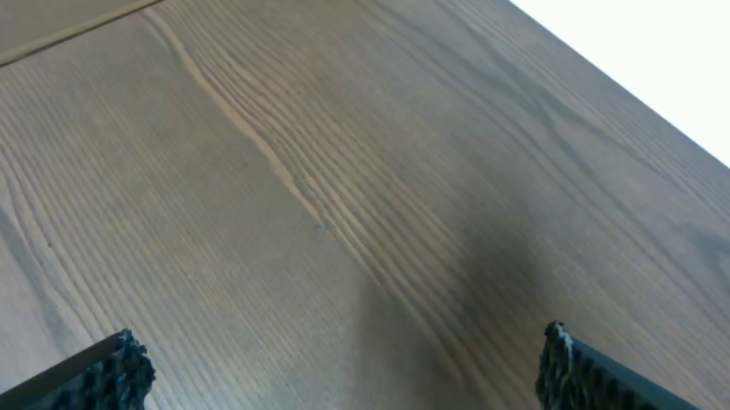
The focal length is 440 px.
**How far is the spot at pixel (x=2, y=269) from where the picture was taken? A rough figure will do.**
29 centimeters.

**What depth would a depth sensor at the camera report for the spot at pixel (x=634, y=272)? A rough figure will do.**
37 centimeters.

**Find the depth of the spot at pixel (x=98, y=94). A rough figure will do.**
37 centimeters.

